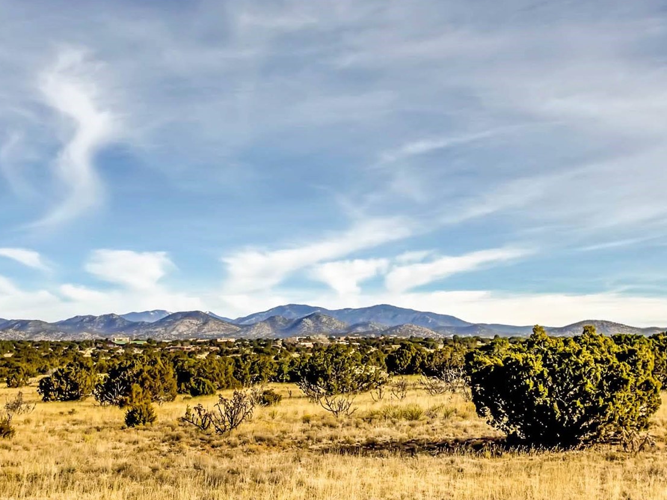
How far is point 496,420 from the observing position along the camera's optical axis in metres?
23.4

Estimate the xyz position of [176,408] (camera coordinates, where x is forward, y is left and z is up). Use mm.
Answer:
(40083, 9284, -9265)

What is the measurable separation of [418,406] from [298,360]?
32090 millimetres

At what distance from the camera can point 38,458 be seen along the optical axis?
23.0 m

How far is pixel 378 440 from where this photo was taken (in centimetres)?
2524

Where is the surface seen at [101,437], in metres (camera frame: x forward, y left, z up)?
(28.40, 9.67, -7.78)

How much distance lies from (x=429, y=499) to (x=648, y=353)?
11348mm

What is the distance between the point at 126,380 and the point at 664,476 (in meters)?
34.5

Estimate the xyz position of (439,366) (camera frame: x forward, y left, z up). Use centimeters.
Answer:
(6352, -983, -1079)

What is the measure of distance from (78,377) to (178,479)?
111 ft

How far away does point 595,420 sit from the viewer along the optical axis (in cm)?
2112

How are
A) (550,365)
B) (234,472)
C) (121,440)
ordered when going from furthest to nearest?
(121,440), (550,365), (234,472)

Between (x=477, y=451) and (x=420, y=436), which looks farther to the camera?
(x=420, y=436)

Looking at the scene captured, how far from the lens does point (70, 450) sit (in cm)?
2474

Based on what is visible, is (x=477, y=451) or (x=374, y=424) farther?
(x=374, y=424)

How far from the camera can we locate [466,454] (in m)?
20.9

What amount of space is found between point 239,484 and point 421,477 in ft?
14.7

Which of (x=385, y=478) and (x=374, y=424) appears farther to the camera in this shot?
(x=374, y=424)

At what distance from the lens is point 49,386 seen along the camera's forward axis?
4850cm

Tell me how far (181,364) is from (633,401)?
42.0 meters

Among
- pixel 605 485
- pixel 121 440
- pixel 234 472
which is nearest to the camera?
pixel 605 485

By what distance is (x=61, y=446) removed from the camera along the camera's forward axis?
26030 mm

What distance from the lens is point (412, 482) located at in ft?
53.4
